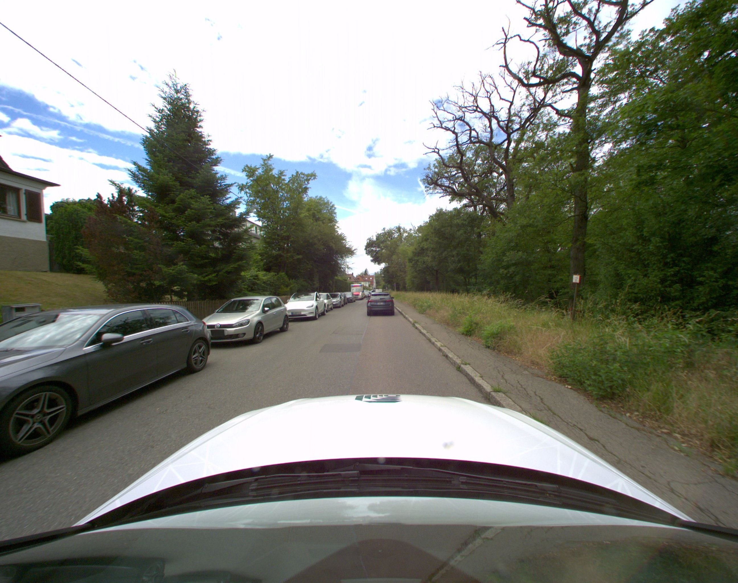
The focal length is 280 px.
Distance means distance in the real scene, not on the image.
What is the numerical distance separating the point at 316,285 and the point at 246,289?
1112 centimetres

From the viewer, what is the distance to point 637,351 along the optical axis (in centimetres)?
353

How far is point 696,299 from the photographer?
6.74 meters

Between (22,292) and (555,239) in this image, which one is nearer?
(22,292)

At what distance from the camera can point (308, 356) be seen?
6.76 meters

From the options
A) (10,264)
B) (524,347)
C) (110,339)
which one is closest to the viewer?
(110,339)

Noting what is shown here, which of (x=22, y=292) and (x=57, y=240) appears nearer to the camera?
(x=22, y=292)

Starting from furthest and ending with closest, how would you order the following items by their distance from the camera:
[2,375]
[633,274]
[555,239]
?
[555,239], [633,274], [2,375]

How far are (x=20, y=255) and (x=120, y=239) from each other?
8.05 meters

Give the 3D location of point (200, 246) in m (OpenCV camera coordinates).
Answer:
(-7.86, -1.94, 12.48)

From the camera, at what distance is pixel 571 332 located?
5.42m

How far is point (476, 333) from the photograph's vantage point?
8.20 meters

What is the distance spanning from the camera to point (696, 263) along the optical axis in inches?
311

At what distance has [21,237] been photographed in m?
13.0

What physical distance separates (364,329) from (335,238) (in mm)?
19615

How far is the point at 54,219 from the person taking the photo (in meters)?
13.0

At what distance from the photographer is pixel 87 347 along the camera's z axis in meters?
3.44

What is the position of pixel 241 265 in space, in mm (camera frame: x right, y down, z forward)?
(-6006, -1074, 12493)

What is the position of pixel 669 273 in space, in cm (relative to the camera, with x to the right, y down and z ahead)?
(774, -41, 723)

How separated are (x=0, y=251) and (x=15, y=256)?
1.75 ft

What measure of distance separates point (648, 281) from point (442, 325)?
6.09 meters

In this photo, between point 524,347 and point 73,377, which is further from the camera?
point 524,347

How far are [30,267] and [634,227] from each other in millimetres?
24575
